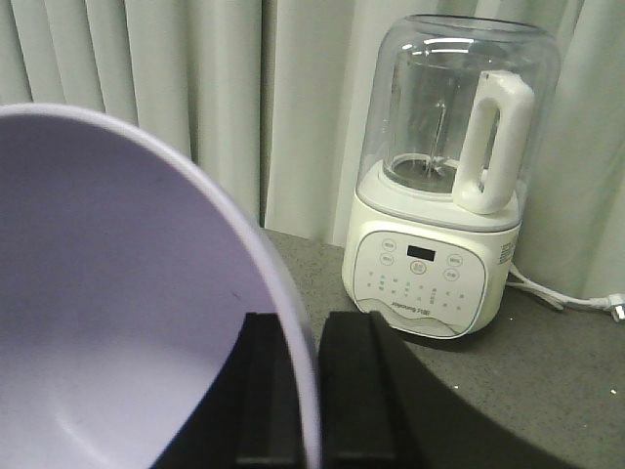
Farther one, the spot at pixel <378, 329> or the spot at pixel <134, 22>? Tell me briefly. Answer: The spot at pixel <134, 22>, I'd say.
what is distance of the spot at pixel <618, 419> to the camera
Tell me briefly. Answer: It's about 0.516 m away.
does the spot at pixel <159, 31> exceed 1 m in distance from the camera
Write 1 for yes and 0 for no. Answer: 0
